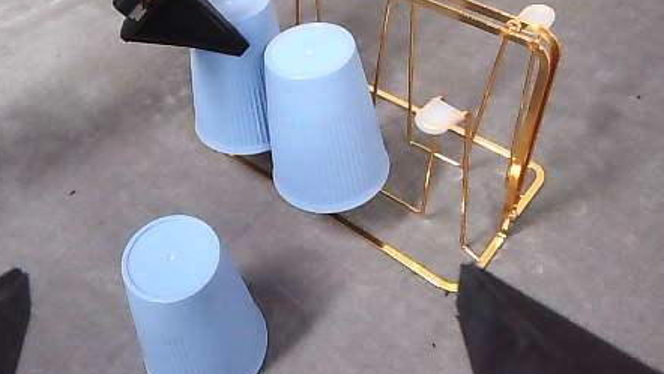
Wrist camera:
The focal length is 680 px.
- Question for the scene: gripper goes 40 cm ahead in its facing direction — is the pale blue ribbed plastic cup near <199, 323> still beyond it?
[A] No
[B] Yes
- [A]
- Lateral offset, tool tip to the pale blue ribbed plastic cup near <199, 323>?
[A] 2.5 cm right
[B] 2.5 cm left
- [B]
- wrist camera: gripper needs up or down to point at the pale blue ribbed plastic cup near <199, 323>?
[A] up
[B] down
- [B]
